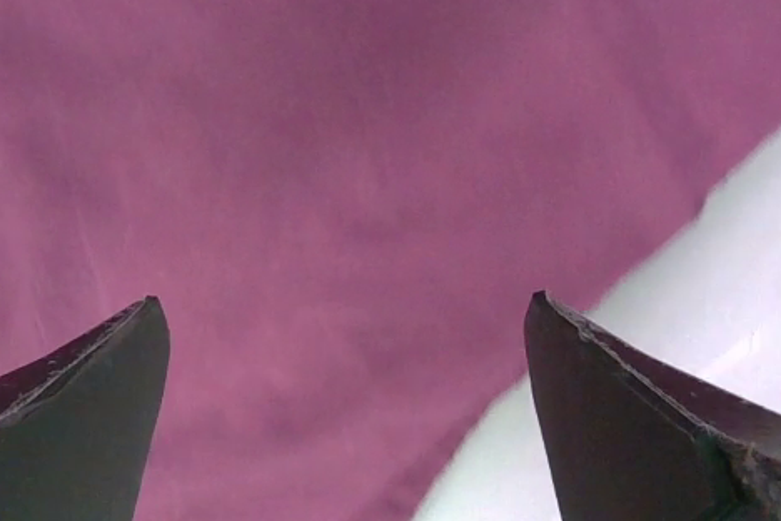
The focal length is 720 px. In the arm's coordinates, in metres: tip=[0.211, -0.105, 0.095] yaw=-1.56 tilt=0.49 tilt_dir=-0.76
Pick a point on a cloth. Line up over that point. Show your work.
Cloth: pixel (327, 84)
Going straight down, the gripper lands at: (247, 151)
Gap right in the image ≈ 0.025 m
Gap up in the image ≈ 0.018 m
Image right, in the arm's axes = (cos(yaw), sin(yaw)) = (cos(-1.56), sin(-1.56)) = (0.011, -1.000)
Image up, in the arm's axes = (-sin(yaw), cos(yaw)) = (1.000, 0.011)
Move = gap right · image right + gap up · image up = 0.025 · (0.011, -1.000) + 0.018 · (1.000, 0.011) = (0.018, -0.025) m
New position = tip + move = (0.211, -0.105) + (0.018, -0.025) = (0.229, -0.130) m
Length of the move = √(0.018² + (-0.025)²) = 0.031 m
Lined up before the move (within 0.02 m)? 0.031 ≥ 0.02, so no
